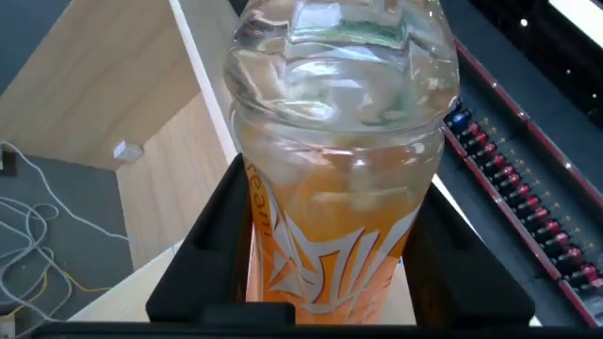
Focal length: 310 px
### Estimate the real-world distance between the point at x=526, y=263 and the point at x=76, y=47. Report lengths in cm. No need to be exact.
251 centimetres

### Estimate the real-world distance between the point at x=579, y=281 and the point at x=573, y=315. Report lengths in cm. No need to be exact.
22 centimetres

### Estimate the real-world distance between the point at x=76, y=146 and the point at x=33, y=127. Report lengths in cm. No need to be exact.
17 centimetres

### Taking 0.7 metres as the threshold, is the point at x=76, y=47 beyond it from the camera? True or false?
True

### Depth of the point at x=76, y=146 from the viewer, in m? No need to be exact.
1.33 metres

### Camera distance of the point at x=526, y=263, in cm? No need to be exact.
189 centimetres

